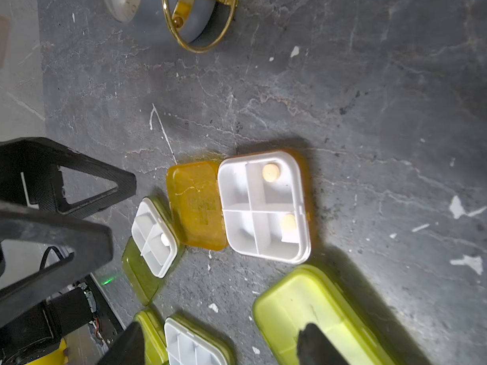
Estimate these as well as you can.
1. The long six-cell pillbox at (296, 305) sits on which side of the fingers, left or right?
right
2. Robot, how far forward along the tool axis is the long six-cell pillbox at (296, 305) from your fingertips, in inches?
2.3
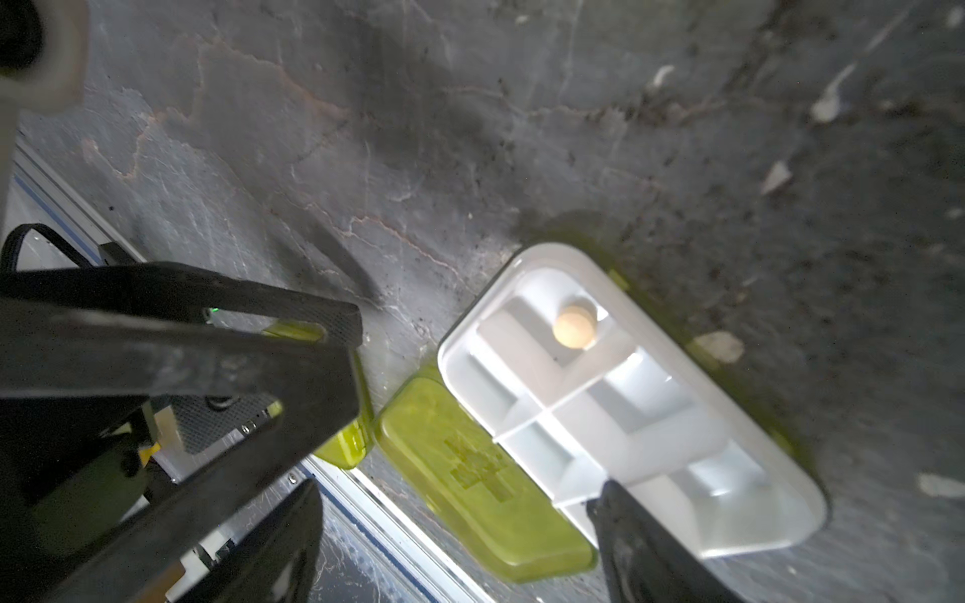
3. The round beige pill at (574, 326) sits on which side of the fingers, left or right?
right
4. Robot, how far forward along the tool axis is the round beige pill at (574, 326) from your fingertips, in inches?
0.8
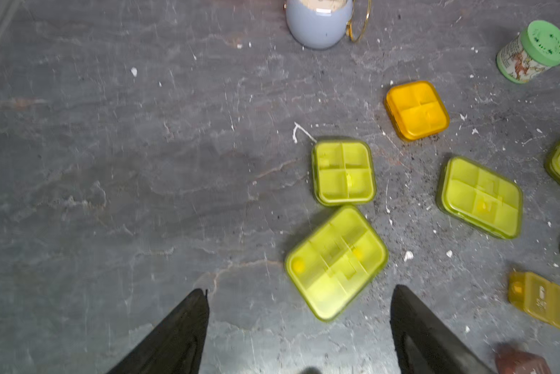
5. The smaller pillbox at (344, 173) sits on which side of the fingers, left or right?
right
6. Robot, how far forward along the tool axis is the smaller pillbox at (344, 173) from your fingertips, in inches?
6.7
